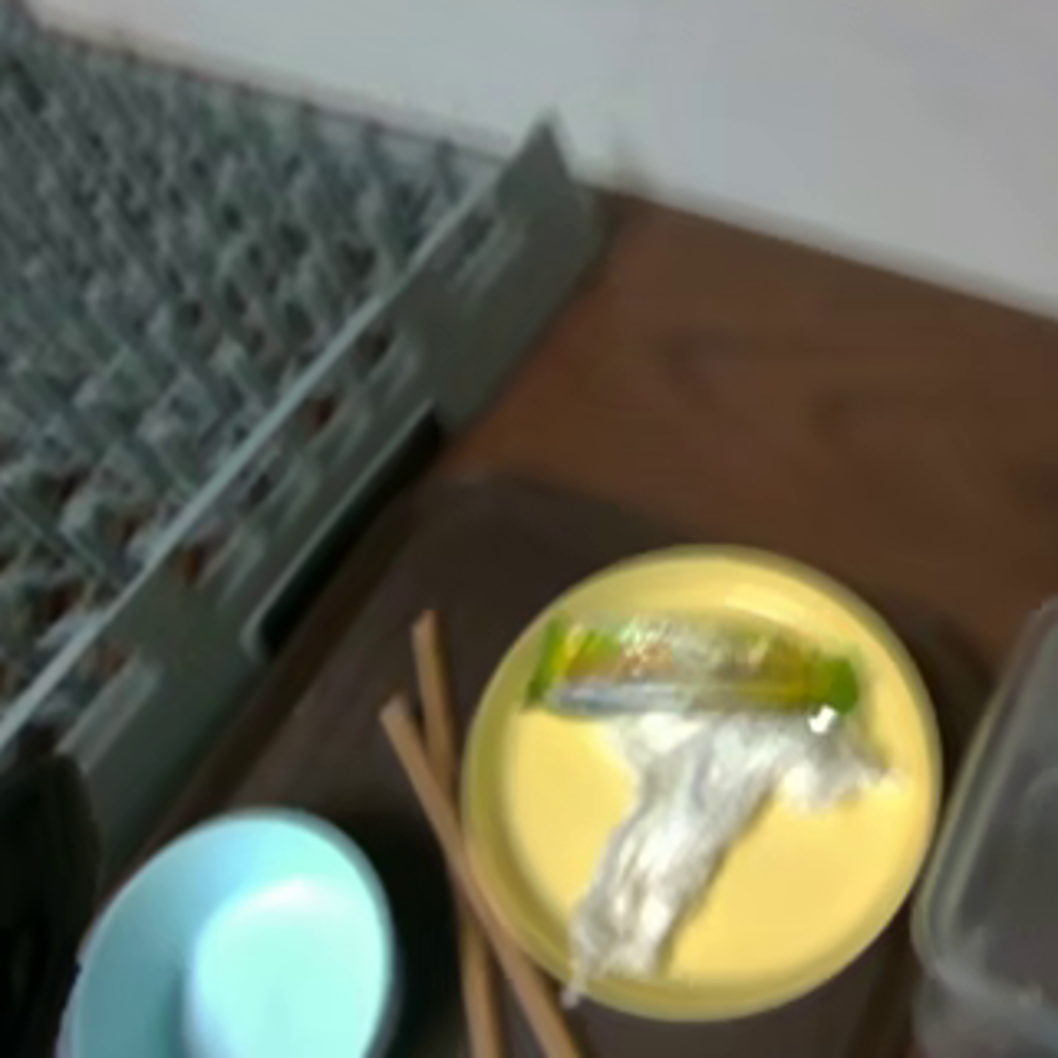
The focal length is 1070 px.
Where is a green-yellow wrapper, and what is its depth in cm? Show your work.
Location: (631, 664)
Endpoints: (538, 665), (852, 665)
Size in the image = 852 - 538 = 314 px
Real size ≈ 13.3 cm
Distance from the camera = focal length * real size / size in the image = 1070 * 13.3 / 314 = 45.3 cm
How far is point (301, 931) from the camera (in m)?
0.43
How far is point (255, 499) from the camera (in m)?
0.47
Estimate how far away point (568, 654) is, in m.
0.47
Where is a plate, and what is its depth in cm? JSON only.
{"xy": [812, 881], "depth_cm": 40.5}
